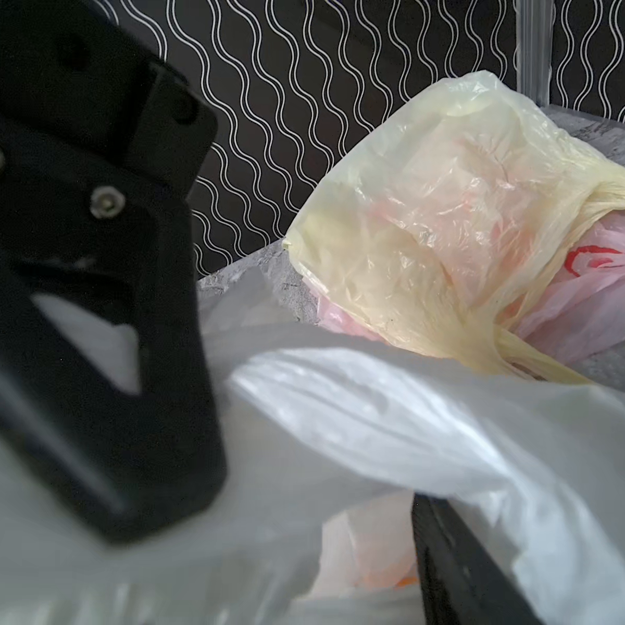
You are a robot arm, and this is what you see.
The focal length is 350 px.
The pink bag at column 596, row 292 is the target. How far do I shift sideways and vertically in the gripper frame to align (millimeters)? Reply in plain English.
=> To line the gripper up with the pink bag at column 596, row 292 in its own frame, it should move 243 millimeters to the right and 43 millimeters down.
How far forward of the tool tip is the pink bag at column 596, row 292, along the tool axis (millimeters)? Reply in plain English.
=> About 226 millimeters.
